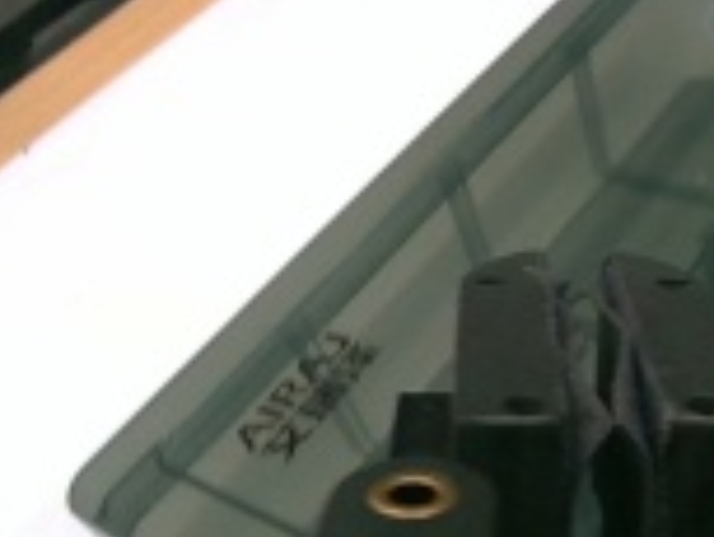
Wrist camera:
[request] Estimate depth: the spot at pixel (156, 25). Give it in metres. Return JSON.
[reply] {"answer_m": 0.480}
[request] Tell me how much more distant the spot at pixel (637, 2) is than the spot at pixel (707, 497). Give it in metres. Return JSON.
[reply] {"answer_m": 0.167}
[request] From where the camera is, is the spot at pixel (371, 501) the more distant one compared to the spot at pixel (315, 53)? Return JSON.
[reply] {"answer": false}
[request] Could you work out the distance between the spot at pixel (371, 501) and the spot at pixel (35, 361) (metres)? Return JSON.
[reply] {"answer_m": 0.230}
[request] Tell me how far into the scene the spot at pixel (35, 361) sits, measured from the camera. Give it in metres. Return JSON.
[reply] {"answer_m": 0.287}
